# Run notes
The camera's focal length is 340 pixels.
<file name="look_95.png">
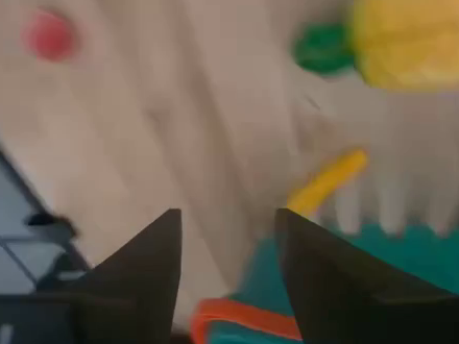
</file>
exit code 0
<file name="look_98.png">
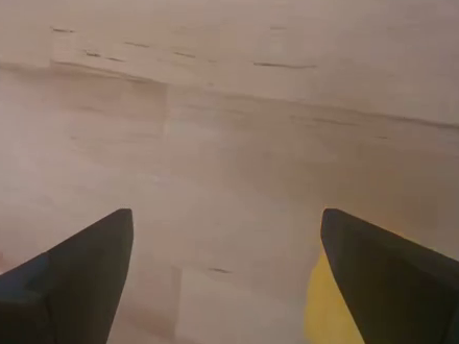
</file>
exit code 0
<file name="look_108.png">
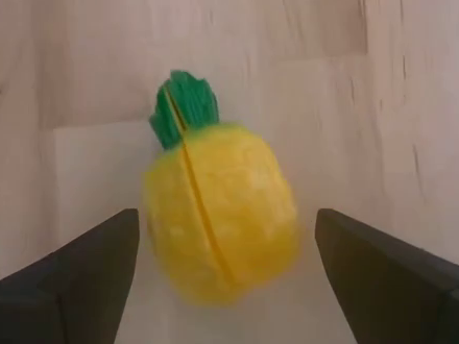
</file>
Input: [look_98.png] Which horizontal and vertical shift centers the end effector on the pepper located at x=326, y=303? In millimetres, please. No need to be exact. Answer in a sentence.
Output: That's 46 millimeters to the right and 57 millimeters down.
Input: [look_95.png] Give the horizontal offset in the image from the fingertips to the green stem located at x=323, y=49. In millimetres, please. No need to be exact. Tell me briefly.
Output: Estimate: 41 millimeters to the right.
